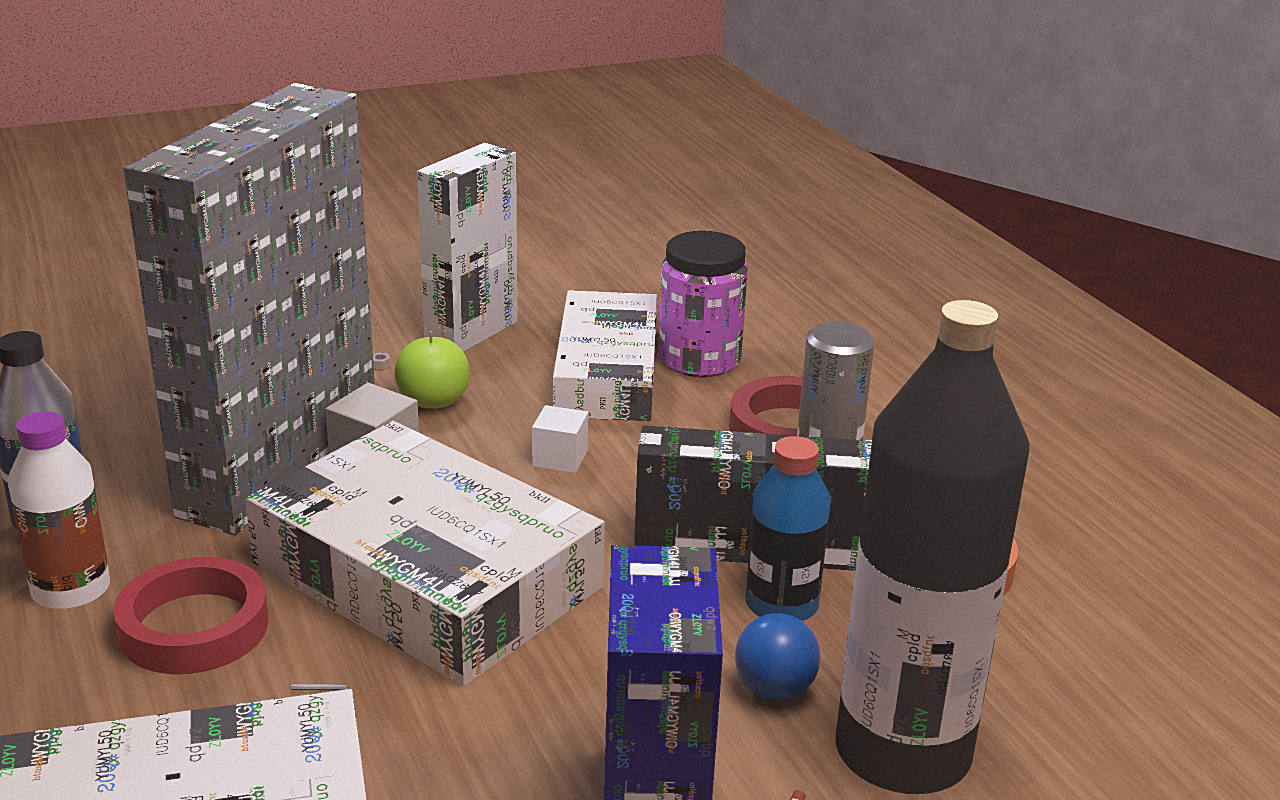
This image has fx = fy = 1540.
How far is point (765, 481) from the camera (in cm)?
106.9
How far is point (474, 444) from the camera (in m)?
1.298
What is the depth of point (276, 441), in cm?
119.5
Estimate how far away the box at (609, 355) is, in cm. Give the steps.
True span ≈ 8.5 cm
Edge pixels: (557, 353), (653, 358)
Apparent span = √((653 - 557)² + (358 - 353)²) = 96 px
Depth = focal length × true span / apparent span = 1540 × 8.5 / 96 = 136.4 cm
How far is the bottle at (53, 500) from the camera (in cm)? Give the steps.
True span ≈ 14.4 cm
Edge pixels: (36, 412), (75, 606)
Apparent span = √((75 - 36)² + (606 - 412)²) = 198 px
Depth = focal length × true span / apparent span = 1540 × 14.4 / 198 = 112.0 cm
